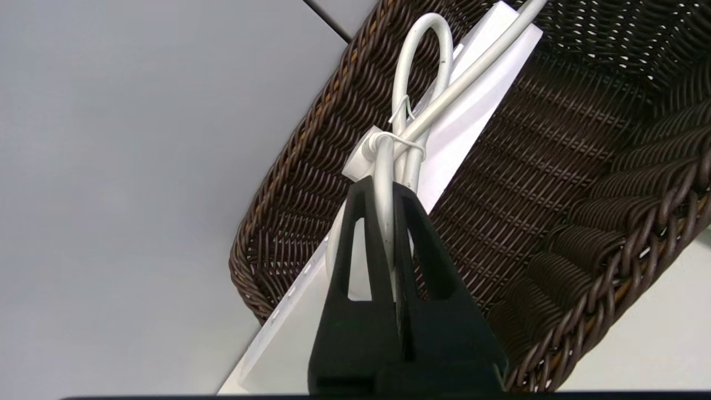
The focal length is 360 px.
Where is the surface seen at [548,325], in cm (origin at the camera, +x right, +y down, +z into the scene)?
(9.0, 5.7, 16.5)

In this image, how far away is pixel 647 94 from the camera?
0.219 m

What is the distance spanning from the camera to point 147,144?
183 millimetres

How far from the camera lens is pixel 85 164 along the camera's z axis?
0.167 meters

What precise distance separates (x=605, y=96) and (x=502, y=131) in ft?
0.218

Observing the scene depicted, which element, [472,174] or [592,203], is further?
[472,174]

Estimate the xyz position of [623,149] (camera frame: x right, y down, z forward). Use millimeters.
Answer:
(169, -33, 222)

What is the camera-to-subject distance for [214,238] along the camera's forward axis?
256mm

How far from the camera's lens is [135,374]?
282 mm

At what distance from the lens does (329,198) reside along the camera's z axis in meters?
0.285

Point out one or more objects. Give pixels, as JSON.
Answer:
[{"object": "white cord", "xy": [414, 120]}]

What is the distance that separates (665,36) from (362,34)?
6.62 inches

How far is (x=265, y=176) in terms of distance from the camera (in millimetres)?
256

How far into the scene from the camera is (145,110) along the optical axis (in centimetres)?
17.2

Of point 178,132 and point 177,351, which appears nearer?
point 178,132

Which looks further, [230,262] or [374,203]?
[230,262]

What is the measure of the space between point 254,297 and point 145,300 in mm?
76

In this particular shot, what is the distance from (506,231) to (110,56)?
251mm
